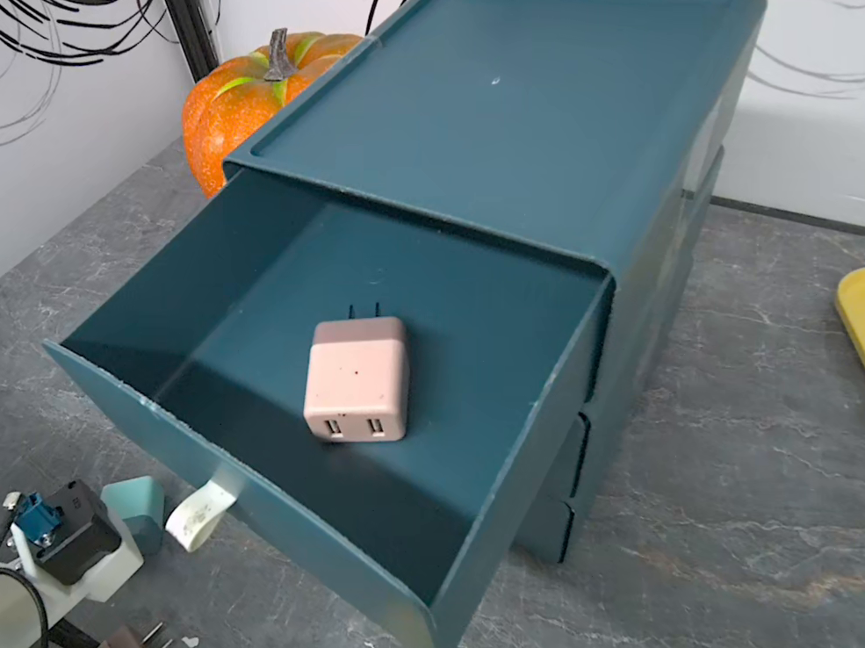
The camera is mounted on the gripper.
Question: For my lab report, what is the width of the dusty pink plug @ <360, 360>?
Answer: about 0.042 metres

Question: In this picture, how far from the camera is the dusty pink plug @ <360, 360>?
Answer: about 0.246 metres

